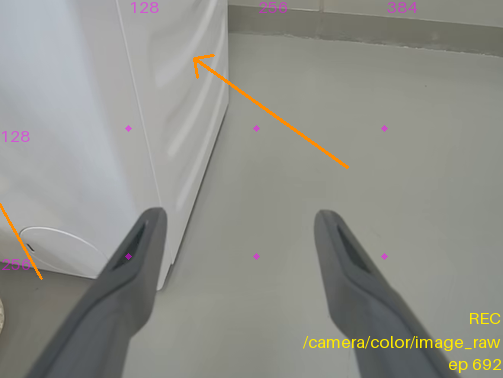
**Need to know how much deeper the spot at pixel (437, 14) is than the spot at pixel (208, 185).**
By about 274 millimetres.

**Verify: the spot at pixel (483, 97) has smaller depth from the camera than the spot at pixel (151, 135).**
No.

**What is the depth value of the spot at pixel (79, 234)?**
The camera is 376 millimetres from the spot at pixel (79, 234).

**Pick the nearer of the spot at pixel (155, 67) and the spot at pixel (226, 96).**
the spot at pixel (155, 67)

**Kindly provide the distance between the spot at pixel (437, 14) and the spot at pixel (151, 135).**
Approximately 819 millimetres.

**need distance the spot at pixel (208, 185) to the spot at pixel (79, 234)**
approx 238 millimetres

